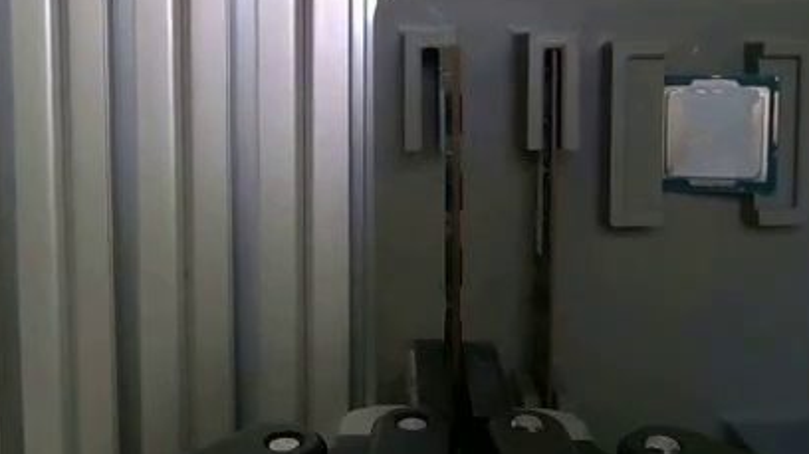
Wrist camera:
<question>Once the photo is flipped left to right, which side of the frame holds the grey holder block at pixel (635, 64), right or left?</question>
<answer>left</answer>
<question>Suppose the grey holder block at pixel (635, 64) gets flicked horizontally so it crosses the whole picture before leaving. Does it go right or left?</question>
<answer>left</answer>
